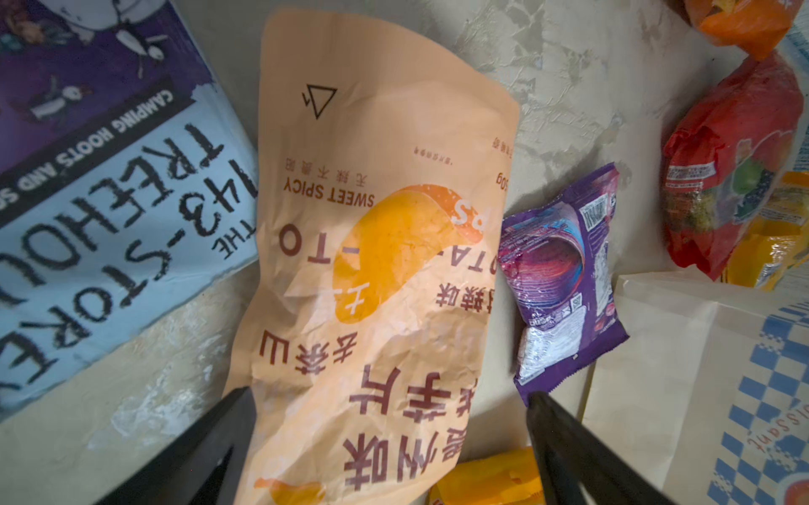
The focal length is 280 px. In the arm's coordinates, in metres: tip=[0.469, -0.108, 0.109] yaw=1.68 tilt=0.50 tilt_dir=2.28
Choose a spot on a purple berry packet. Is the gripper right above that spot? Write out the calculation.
Purple berry packet: pixel (552, 256)
Spot straight below the gripper: (345, 339)
Gap right in the picture ≈ 0.166 m
Gap up in the picture ≈ 0.018 m
Picture right, in the arm's axes = (cos(yaw), sin(yaw)) = (cos(1.68), sin(1.68)) = (-0.109, 0.994)
Picture up, in the arm's axes = (-sin(yaw), cos(yaw)) = (-0.994, -0.109)
Move = gap right × picture right + gap up × picture up = 0.166 × (-0.109, 0.994) + 0.018 × (-0.994, -0.109) = (-0.036, 0.163) m
Goal = tip + move = (0.469, -0.108) + (-0.036, 0.163) = (0.433, 0.055) m
Length of the move = √((-0.036)² + 0.163²) = 0.167 m
Lined up (within 0.02 m)? 0.167 ≥ 0.02, so no
